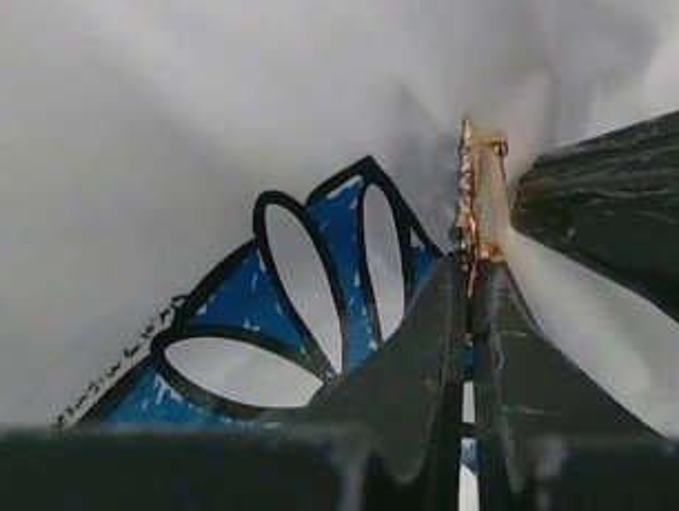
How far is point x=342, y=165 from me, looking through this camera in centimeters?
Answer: 14.8 centimetres.
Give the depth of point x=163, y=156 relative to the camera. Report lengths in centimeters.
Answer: 13.4 centimetres.
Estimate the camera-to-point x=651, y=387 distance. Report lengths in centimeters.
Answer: 19.3 centimetres.
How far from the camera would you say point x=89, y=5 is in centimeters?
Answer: 12.6 centimetres.
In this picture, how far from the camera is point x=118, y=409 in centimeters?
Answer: 13.8 centimetres.
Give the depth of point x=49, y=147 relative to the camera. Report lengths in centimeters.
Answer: 12.7 centimetres.
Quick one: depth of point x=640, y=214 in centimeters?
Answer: 12.9 centimetres.
